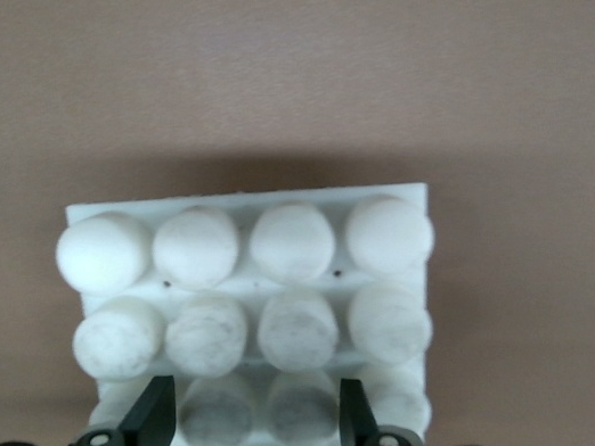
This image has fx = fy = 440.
> In terms of depth, which comes first from the camera: the spot at (565, 415) or the spot at (279, 401)?
the spot at (279, 401)
> How far into the scene is the spot at (219, 329), counting from the camera? No need to be exact.
6 in
> Check whether the distance from the camera to the spot at (132, 140) exceeds 2.8 in. Reply YES or NO.
YES
> how far is the spot at (132, 140) from the spot at (523, 34) in real life
No need to be exact.
6 in
> Camera distance of the spot at (523, 34)? No need to be exact.
6 in
